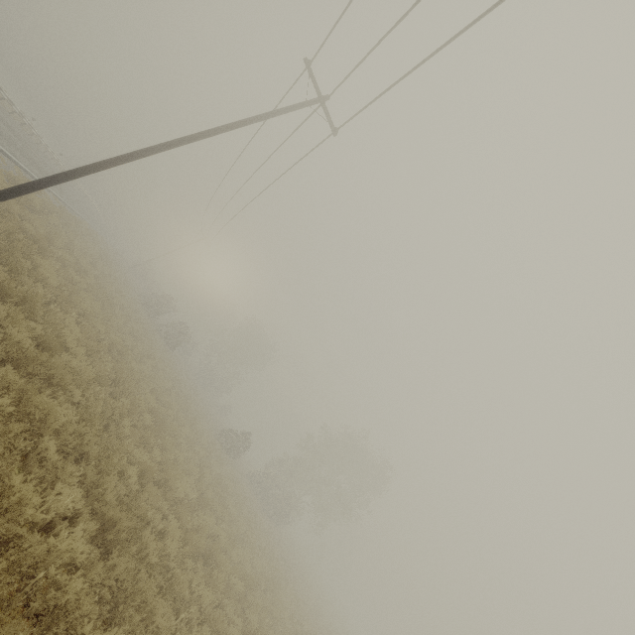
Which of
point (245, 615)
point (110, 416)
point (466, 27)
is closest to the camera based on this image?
point (466, 27)

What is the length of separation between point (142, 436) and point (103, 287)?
1223 cm

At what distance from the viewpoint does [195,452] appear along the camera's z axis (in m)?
15.9

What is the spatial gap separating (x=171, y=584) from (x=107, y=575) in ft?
6.50

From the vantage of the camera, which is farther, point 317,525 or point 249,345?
point 249,345

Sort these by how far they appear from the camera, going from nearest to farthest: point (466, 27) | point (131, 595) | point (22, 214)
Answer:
point (131, 595), point (466, 27), point (22, 214)

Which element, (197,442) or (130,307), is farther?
(130,307)

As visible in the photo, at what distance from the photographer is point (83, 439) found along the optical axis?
6402mm

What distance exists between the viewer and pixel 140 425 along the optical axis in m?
10.6

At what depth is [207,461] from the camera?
1878 cm

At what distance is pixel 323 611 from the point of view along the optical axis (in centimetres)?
2666

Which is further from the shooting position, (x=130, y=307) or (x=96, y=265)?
(x=130, y=307)

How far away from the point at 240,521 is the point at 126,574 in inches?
456

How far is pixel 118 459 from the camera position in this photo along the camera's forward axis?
23.8 ft

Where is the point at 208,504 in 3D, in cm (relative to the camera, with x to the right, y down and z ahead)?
(-403, 694, 1179)

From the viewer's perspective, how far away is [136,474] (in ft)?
26.2

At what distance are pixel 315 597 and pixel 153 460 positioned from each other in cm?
2737

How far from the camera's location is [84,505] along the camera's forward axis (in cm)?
539

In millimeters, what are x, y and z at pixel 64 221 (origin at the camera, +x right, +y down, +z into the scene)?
(-15161, -5749, 19062)

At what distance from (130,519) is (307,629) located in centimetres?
1616
